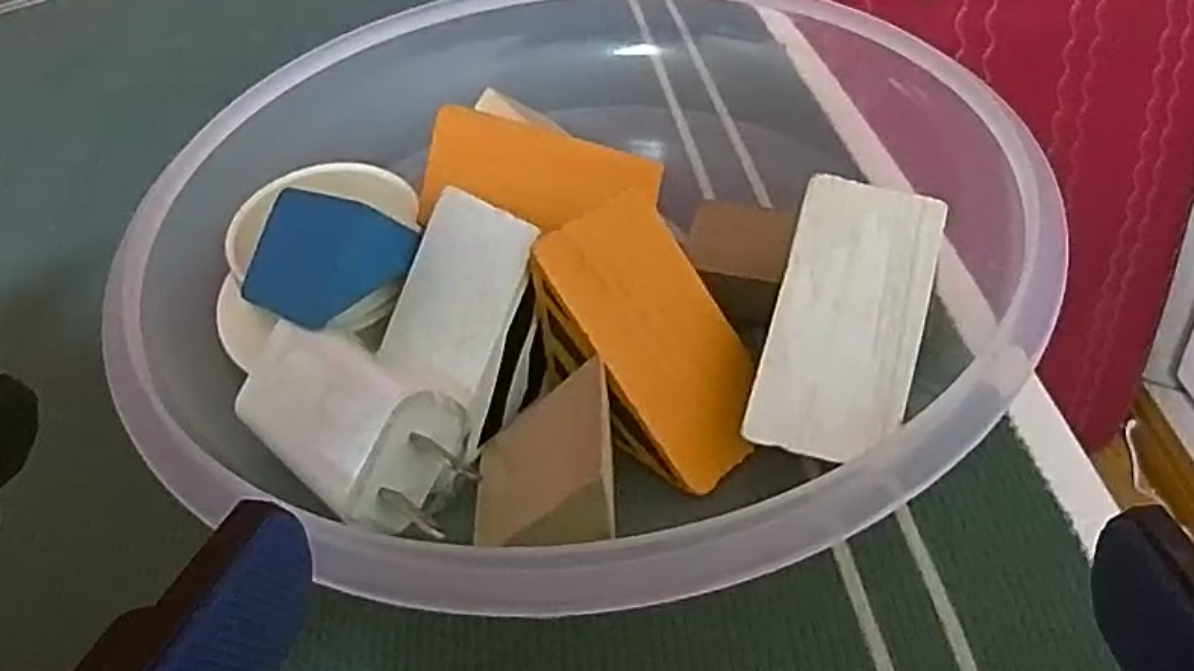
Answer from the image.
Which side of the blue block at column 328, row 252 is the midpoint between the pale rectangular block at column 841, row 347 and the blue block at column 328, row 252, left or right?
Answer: right
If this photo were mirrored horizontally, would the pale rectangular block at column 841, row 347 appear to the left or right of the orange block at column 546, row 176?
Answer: left
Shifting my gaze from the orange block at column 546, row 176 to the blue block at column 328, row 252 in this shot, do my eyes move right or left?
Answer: left
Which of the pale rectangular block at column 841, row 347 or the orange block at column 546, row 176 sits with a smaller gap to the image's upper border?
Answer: the orange block
